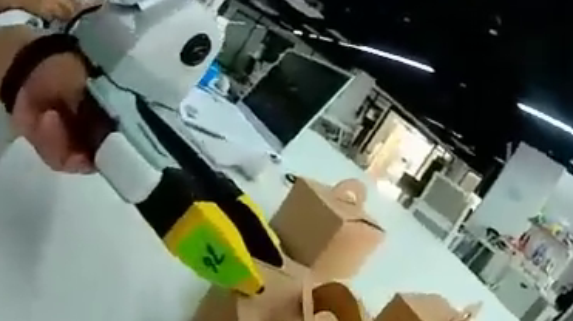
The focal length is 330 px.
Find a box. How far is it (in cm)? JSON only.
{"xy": [325, 229], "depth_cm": 35.9}
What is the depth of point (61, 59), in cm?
14.2
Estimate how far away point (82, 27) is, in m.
0.14
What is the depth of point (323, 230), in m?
0.36
